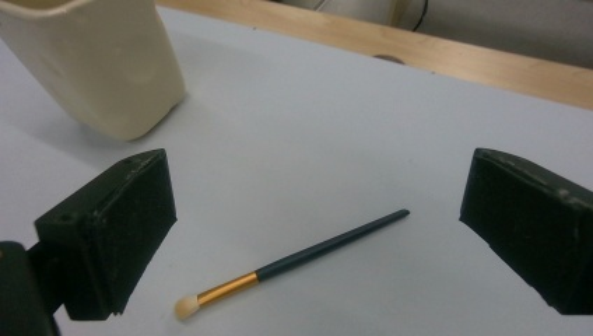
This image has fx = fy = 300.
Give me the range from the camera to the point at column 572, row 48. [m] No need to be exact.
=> around 1.47 metres
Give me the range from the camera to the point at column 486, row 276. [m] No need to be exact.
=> around 0.18 metres
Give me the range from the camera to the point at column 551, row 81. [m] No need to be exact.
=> around 0.32 metres
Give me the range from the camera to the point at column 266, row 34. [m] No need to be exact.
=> around 0.35 metres
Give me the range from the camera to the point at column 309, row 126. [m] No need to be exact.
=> around 0.26 metres
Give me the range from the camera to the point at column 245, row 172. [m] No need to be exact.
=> around 0.23 metres
